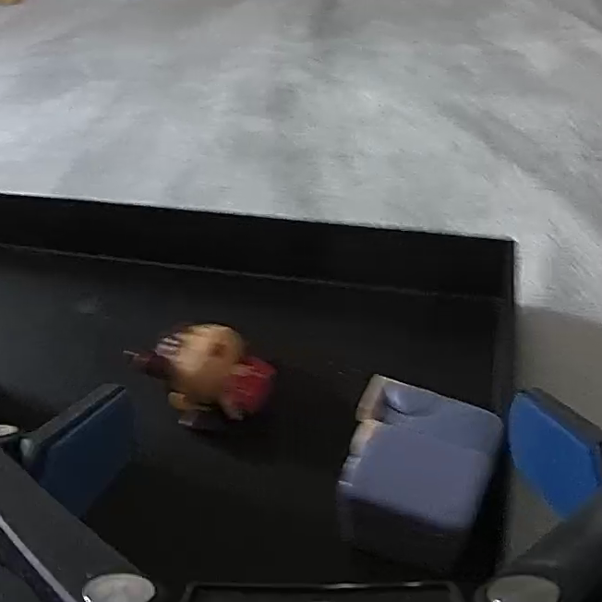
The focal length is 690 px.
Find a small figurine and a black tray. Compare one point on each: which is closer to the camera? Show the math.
Small figurine: pixel (204, 364), depth ≈ 24.6 cm
Black tray: pixel (40, 293), depth ≈ 32.3 cm
Depths: 24.6 < 32.3
Answer: small figurine
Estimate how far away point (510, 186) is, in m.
0.378
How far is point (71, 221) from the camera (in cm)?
33.4
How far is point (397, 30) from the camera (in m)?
0.564
